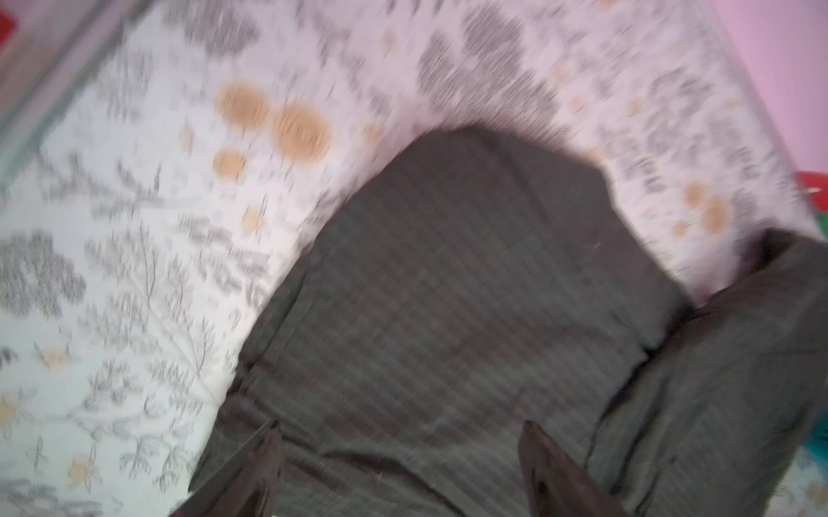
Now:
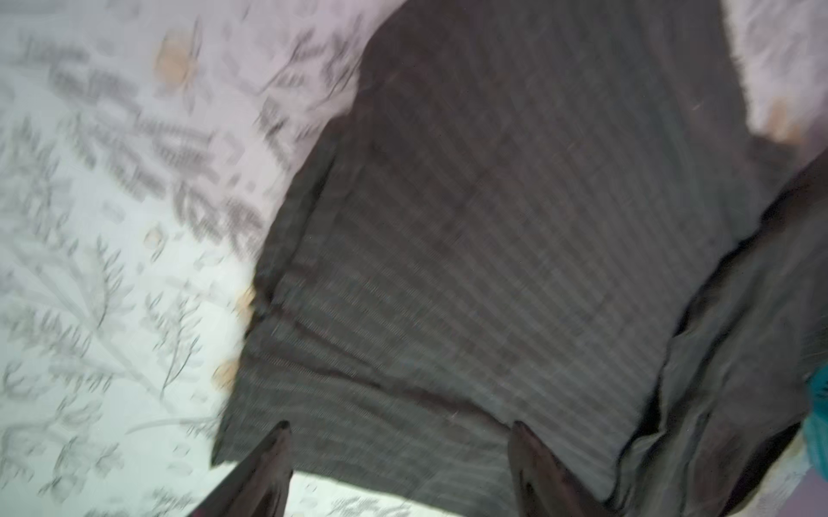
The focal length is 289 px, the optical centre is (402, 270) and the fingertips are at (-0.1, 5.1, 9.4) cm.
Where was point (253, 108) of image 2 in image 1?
[292, 238]
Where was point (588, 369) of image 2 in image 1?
[512, 451]
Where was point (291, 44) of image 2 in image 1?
[316, 200]
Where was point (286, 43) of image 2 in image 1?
[313, 200]
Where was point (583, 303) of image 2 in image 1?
[501, 397]
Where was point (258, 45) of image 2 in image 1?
[297, 203]
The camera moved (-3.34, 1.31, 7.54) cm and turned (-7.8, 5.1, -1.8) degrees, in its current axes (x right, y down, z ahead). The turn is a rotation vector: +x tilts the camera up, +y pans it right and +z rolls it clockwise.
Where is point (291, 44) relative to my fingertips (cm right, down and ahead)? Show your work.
In image 1: (316, 200)
Lens distortion: small
Without the rotation = (316, 200) rotated by (7.8, -5.1, 1.8) degrees = (286, 150)
Disparity in y = 150 - 44 = 106 px
Pixels from centre = 150 - 270 = -120 px
Depth = (focal length · move down - pixels from centre · move ahead) / disparity = (289 · 1.31 - (-120) · 7.54) / 106 = (378.59 - (-904.8)) / 106 = 1283.39 / 106 = 12.1 cm
Right of the camera ≈ -4.6 cm
Down from the camera ≈ -8.9 cm
From the fingertips = (right, down, depth) - fingertips = (-4.6, -8.9, 12.1) - (-0.1, 5.1, 9.4) = (-4.5, -14.0, 2.7) cm
Between the fingers? no
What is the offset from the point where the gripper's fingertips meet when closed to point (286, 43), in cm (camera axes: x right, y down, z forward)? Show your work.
In image 1: (313, 200)
Lens distortion: small
Without the rotation = (313, 200) rotated by (7.8, -5.1, 1.8) degrees = (282, 150)
Disparity in y = 150 - 43 = 107 px
Pixels from centre = 150 - 270 = -120 px
Depth = (focal length · move down - pixels from centre · move ahead) / disparity = (289 · 1.31 - (-120) · 7.54) / 107 = (378.59 - (-904.8)) / 107 = 1283.39 / 107 = 12.0 cm
Right of the camera ≈ -4.8 cm
Down from the camera ≈ -8.9 cm
From the fingertips = (right, down, depth) - fingertips = (-4.8, -8.9, 12.0) - (-0.1, 5.1, 9.4) = (-4.7, -14.0, 2.6) cm
Between the fingers? no
